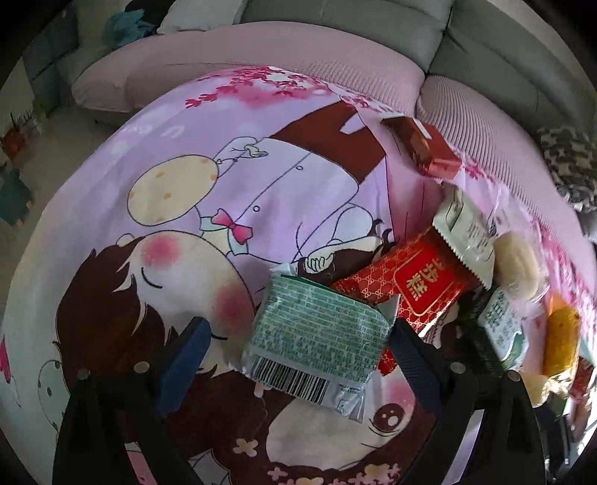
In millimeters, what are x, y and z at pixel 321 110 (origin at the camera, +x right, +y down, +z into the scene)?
(23, -142, 189)

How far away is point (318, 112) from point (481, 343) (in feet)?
0.76

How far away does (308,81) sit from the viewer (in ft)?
0.75

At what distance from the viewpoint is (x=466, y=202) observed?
5.33 inches

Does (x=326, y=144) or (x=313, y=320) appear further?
(x=326, y=144)

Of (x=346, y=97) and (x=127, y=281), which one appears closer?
(x=127, y=281)

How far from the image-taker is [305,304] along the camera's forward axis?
0.10 meters

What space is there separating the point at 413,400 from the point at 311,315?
87 mm

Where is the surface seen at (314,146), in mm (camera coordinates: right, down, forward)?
(13, -84, 161)

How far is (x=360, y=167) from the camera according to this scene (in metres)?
0.16

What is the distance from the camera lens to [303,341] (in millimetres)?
92

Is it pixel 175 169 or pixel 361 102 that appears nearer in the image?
pixel 175 169

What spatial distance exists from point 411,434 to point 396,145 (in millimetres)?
226

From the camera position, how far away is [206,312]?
0.11m

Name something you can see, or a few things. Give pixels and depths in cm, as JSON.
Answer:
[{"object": "dark red packet", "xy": [421, 145], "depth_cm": 16.0}, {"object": "pale packet", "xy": [462, 231], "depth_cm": 12.3}, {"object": "green-and-silver snack packet", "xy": [317, 335], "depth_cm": 9.3}, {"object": "pink cartoon cloth", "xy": [186, 149], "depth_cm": 14.9}]

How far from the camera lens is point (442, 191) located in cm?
16.5

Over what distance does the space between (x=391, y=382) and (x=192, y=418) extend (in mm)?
110

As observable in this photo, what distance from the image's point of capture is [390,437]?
94 millimetres
